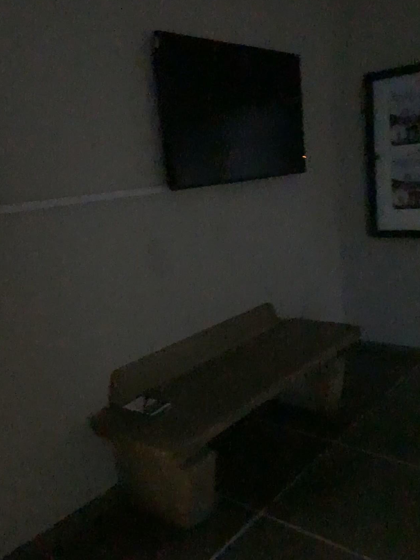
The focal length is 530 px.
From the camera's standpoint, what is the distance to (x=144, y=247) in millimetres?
2596

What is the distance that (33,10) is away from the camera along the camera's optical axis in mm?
2040

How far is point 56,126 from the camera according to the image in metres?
2.17

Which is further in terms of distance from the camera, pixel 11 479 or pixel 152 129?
pixel 152 129

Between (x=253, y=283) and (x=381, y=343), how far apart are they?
1343 mm

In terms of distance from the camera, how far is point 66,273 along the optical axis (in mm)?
2261

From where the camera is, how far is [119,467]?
2517 mm

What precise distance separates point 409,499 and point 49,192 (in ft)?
6.55

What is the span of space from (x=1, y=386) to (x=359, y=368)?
97.8 inches

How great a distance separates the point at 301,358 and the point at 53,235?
4.77 ft

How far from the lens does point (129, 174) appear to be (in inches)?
97.9

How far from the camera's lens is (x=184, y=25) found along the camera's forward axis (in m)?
2.69

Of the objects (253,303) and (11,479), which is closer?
(11,479)

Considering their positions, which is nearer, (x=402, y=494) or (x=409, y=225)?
(x=402, y=494)

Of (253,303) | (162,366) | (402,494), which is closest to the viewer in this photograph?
(402,494)

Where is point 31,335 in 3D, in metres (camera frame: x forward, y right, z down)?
(2.15, -0.72, 0.23)

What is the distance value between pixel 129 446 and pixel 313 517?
84cm

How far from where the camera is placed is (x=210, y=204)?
2.95 meters

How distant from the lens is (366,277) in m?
4.04

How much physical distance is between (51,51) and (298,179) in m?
1.99

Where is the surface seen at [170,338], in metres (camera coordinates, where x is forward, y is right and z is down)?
(2.77, -0.21, 0.30)

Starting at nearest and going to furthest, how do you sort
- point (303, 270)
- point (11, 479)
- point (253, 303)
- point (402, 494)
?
point (11, 479), point (402, 494), point (253, 303), point (303, 270)

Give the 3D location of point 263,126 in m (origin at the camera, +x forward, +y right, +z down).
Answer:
(3.14, 0.31, -0.90)
